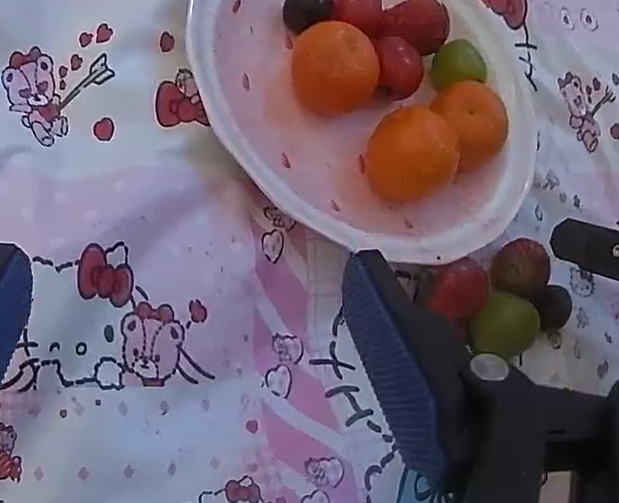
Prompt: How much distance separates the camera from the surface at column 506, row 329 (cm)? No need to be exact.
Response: roughly 24cm

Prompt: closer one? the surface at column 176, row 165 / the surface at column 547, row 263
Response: the surface at column 176, row 165

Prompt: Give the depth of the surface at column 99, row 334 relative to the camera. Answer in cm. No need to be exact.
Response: roughly 18cm

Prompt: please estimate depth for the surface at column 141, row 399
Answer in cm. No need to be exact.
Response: roughly 18cm

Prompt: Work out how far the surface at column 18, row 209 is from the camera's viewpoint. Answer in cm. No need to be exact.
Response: roughly 17cm

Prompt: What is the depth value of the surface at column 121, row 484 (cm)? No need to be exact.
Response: roughly 17cm

